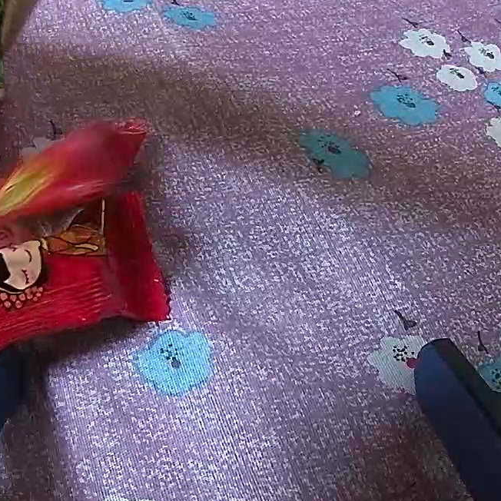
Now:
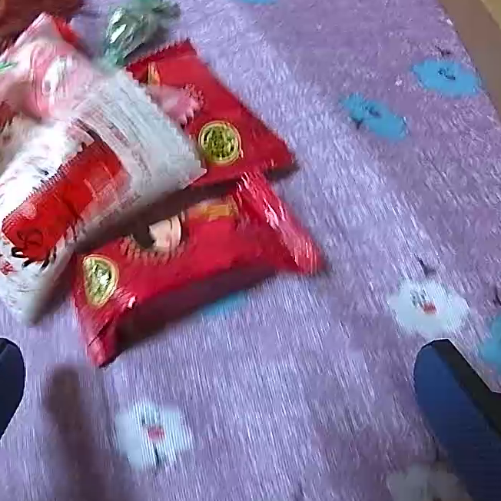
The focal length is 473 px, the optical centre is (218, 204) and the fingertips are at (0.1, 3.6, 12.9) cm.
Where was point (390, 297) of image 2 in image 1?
[371, 356]
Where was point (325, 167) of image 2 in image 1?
[286, 213]
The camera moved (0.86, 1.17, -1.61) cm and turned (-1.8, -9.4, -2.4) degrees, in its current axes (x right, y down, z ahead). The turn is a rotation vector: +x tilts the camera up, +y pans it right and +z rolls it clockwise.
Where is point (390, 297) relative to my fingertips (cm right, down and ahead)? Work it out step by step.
Same point in image 1: (371, 356)
Lens distortion: noticeable, but triangulation still works here
Without the rotation = (371, 356) rotated by (1.8, 9.4, 2.4) degrees = (453, 358)
Disparity in x = 453 - 390 = 63 px
Pixels from centre = 453 - 218 = 235 px
Depth = (focal length * move right - pixels from centre * move ahead) / disparity = (473 * 0.86 - 235 * (-1.61)) / 63 = (406.78 - (-378.35)) / 63 = 785.13 / 63 = 12.5 cm
Right of the camera ≈ 4.8 cm
Down from the camera ≈ 2.6 cm
Offset = (right, down, depth) - fingertips = (4.8, 2.6, 12.5) - (0.1, 3.6, 12.9) = (4.7, -1.0, -0.4) cm
Would the fingertips close on that exact spot? maybe
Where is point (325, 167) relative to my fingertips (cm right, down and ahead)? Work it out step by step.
Same point in image 1: (286, 213)
Lens distortion: small
Without the rotation = (286, 213) rotated by (1.8, 9.4, 2.4) degrees = (368, 203)
Disparity in x = 368 - 325 = 43 px
Pixels from centre = 368 - 218 = 150 px
Depth = (focal length * move right - pixels from centre * move ahead) / disparity = (473 * 0.86 - 150 * (-1.61)) / 43 = (406.78 - (-241.5)) / 43 = 648.28 / 43 = 15.1 cm
Right of the camera = (x - centre x) * depth / focal length = (325 - 218) * 15.1 / 473 = 3.4 cm
Down from the camera = (y - centre y) * depth / focal length = (167 - 204) * 15.1 / 473 = -1.2 cm
Offset = (right, down, depth) - fingertips = (3.4, -1.2, 15.1) - (0.1, 3.6, 12.9) = (3.3, -4.8, 2.2) cm
Would the fingertips close on that exact spot? no
